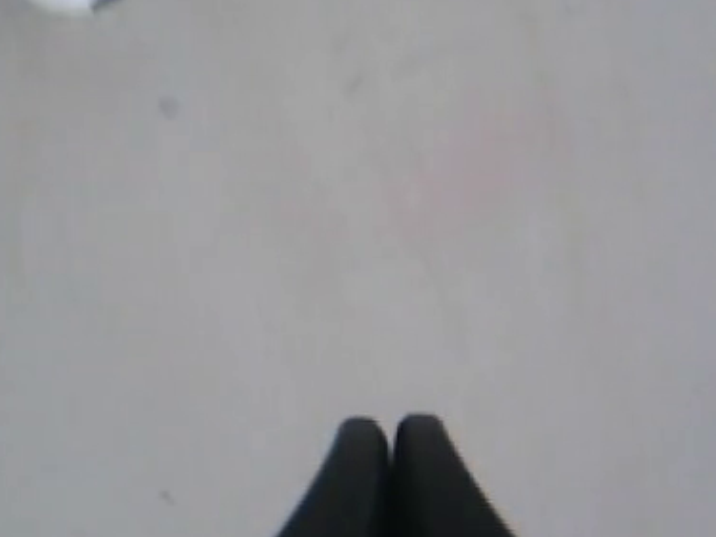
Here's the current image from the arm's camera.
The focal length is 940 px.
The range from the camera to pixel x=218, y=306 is 9.8 in.
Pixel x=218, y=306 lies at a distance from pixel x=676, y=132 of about 6.4 in.
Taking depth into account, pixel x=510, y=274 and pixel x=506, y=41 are 2.8 in apart.
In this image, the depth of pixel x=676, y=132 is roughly 12.1 in.
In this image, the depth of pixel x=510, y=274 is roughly 11.3 in.
